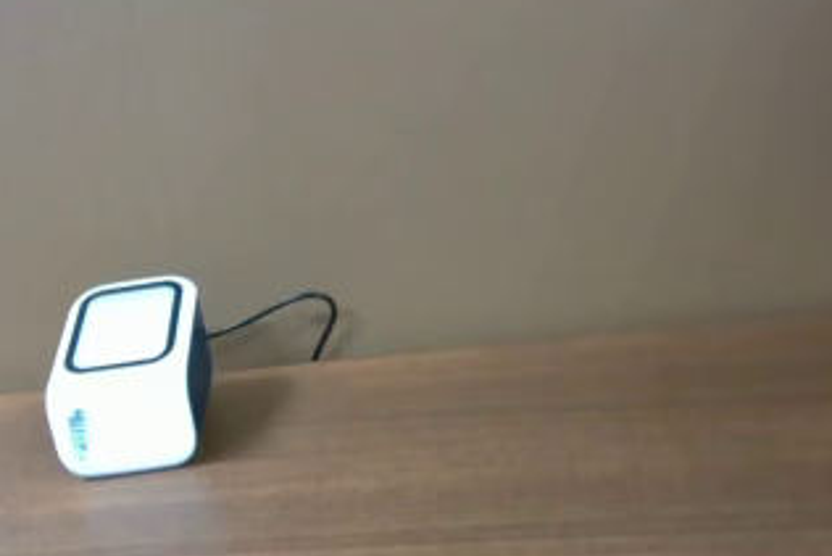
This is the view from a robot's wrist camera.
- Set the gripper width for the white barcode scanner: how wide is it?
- 9.8 centimeters
